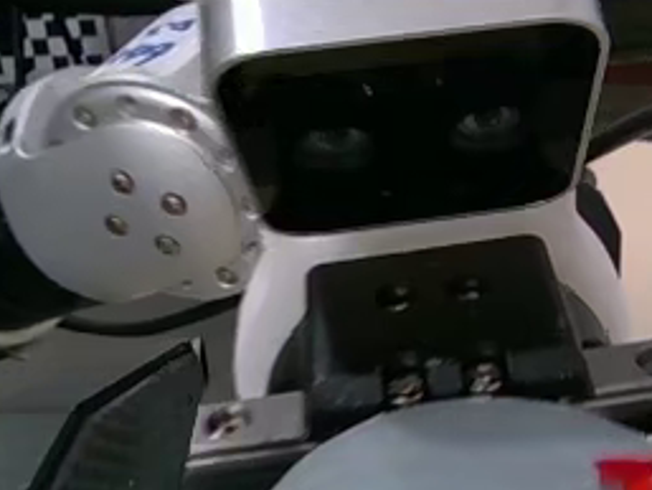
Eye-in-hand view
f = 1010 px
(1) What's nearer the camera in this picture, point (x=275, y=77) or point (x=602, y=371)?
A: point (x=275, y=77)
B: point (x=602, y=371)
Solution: A
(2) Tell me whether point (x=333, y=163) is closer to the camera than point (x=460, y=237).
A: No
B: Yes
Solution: B
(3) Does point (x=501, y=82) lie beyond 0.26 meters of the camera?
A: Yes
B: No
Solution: B
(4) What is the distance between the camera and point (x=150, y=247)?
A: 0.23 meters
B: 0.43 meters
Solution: A
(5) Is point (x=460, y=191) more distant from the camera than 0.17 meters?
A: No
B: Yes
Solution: A
